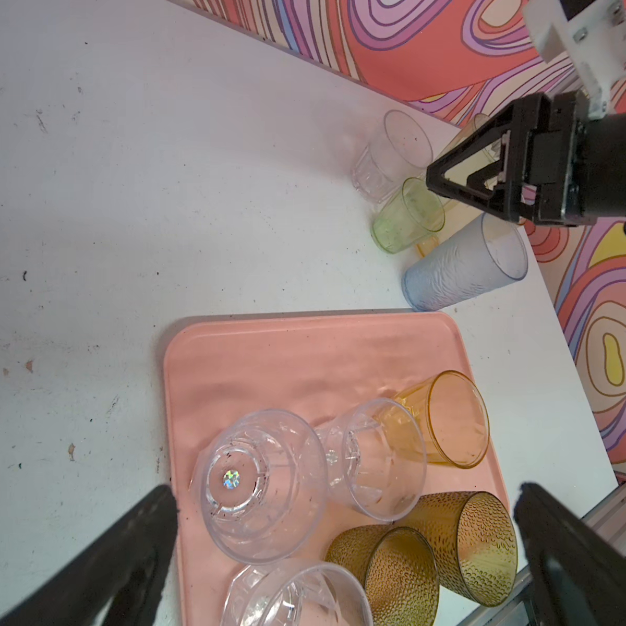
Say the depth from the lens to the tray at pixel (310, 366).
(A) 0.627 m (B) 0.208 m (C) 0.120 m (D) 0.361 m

(D)

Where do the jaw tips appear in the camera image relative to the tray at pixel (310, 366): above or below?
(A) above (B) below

(B)

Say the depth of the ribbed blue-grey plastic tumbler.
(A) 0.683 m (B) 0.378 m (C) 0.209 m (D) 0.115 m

(B)

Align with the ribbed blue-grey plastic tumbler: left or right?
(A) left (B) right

(B)

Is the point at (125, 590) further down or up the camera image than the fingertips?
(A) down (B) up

(A)

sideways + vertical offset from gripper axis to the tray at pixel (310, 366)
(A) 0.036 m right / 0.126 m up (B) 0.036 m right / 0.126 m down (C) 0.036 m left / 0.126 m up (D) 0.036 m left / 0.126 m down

(D)

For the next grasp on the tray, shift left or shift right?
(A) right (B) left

(B)

